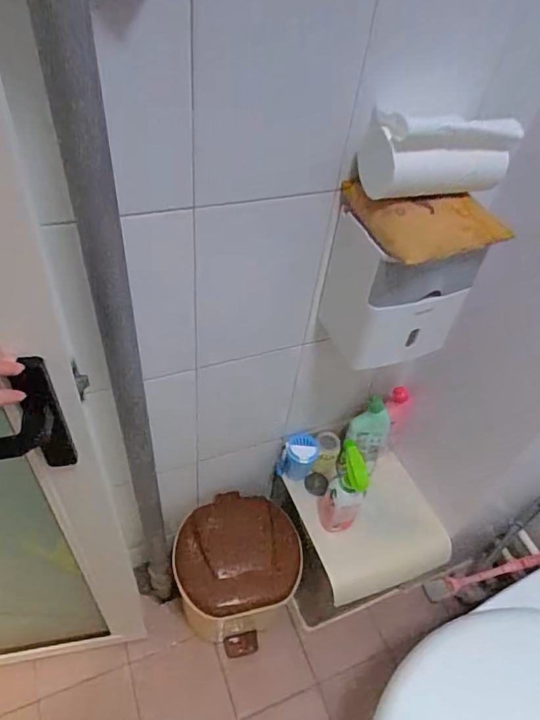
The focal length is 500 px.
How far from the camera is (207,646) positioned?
3.861 ft

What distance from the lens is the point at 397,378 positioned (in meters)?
1.14

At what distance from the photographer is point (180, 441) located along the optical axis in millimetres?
965

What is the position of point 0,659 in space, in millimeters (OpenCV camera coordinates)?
(-588, 653, 1080)

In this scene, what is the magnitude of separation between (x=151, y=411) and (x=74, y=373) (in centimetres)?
37.1

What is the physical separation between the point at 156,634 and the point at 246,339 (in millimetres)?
799

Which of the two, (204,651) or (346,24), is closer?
(346,24)

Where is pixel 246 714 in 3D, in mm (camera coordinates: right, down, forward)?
(-53, 803, 1122)

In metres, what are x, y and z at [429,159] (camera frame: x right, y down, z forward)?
(0.200, -0.250, 0.618)

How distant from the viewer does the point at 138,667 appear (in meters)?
1.15

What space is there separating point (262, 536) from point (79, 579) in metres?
0.50

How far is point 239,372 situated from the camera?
3.013 ft

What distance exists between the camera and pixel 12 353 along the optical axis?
461mm

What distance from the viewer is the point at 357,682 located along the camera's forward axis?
122.5 centimetres

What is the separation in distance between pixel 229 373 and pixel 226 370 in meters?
0.01

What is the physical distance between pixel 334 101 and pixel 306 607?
3.742ft

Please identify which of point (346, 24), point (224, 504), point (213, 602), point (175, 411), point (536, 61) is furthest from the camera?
point (224, 504)

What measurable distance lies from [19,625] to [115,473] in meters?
0.53

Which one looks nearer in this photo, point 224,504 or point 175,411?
point 175,411

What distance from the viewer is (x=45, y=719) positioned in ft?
3.52

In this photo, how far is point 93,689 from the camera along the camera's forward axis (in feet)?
3.67

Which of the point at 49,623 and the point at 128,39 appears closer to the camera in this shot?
the point at 128,39

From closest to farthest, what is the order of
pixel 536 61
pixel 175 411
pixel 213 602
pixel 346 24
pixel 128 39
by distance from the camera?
pixel 128 39 → pixel 346 24 → pixel 536 61 → pixel 175 411 → pixel 213 602
